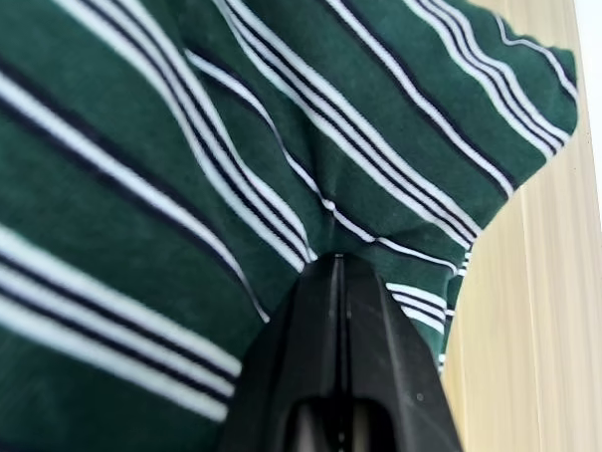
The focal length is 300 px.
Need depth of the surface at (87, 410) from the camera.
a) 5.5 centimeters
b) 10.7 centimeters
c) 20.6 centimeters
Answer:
a
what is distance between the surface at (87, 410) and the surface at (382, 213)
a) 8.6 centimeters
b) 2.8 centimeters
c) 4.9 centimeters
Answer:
a
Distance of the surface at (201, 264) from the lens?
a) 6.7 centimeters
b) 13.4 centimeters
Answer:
a
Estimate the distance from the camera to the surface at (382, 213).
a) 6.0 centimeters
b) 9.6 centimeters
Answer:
b
